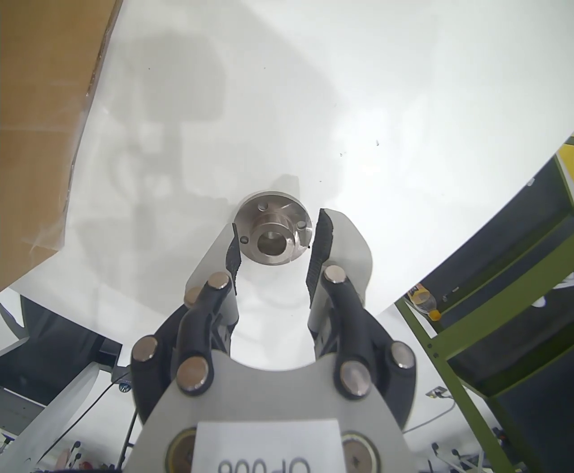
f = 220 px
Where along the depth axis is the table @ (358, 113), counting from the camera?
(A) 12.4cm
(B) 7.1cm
A
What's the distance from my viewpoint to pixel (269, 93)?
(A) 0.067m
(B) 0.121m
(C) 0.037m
B
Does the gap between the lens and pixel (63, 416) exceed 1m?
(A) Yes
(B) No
B
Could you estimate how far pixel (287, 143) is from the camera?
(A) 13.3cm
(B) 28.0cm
A
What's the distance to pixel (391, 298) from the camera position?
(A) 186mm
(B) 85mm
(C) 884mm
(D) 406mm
A
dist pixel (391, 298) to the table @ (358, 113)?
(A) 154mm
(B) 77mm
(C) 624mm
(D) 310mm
A
